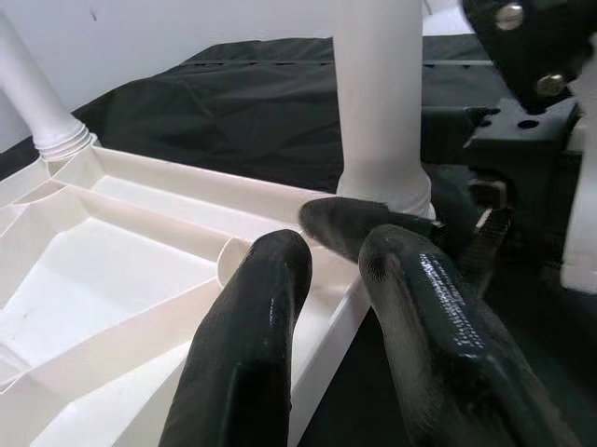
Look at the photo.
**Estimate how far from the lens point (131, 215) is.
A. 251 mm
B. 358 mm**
A.

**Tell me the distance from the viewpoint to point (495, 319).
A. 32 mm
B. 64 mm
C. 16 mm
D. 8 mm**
B.

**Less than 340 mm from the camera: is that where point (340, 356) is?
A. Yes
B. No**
A.

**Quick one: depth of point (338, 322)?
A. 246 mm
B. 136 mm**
B.

